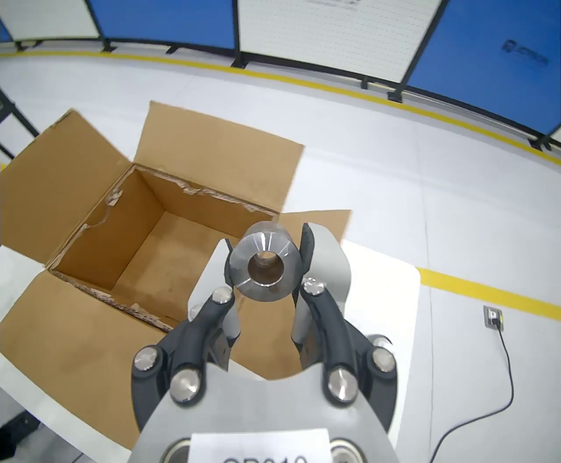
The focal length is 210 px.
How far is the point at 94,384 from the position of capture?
0.764ft

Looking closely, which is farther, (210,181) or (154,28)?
(154,28)

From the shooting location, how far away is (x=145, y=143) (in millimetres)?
387

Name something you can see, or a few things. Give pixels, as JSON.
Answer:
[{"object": "hollow grey metal cylinder", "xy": [265, 269]}]

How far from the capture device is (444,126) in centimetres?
181.9

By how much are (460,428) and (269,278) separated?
128.6 centimetres

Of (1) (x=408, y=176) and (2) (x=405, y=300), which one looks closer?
(2) (x=405, y=300)

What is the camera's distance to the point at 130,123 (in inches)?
59.39

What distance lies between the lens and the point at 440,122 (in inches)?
72.41

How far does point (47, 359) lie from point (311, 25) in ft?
7.78

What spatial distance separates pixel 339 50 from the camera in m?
1.72

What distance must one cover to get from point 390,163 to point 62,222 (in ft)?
5.72

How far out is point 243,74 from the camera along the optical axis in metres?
1.92

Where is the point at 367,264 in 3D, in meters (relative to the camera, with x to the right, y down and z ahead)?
(0.210, 0.077, 0.491)

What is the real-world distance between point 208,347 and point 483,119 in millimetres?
2874

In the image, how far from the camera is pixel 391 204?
1336 millimetres

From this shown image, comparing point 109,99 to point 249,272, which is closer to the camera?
point 249,272

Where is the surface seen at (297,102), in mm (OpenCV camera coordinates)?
(184, -1113, 1790)
